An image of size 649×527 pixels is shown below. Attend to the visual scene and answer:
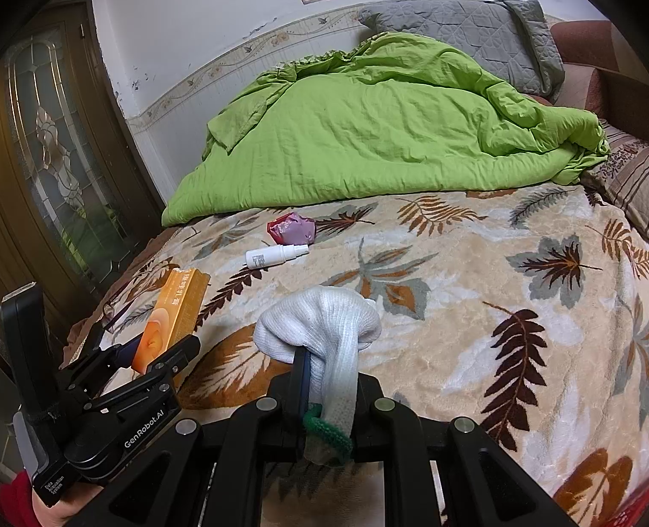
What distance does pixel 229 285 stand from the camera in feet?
1.281

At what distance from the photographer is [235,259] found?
1.445 ft

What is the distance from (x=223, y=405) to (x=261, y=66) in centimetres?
105.0

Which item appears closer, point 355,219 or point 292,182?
point 355,219

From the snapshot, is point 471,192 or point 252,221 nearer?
point 471,192

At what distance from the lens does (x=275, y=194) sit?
0.590 metres

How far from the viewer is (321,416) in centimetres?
7.5

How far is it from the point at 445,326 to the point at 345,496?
173mm

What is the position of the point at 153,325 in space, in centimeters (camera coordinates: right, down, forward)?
(-14.4, 4.9, 18.1)

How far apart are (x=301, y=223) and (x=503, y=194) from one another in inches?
15.44

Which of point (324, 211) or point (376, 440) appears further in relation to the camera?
point (324, 211)

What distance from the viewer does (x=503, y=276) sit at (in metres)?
0.252

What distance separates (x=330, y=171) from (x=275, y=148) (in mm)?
165

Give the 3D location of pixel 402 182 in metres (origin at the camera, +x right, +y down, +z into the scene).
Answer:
(0.154, -0.161, 0.487)

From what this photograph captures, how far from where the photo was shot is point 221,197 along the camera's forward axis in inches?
24.93

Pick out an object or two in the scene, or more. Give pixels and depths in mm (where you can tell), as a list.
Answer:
- grey pillow [474,38]
- white sock [321,328]: 116 mm
- green duvet [380,132]: 541 mm
- small white bottle [274,256]: 395 mm

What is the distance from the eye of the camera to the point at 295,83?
0.634 m

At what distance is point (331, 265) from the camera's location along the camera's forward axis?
0.362 metres
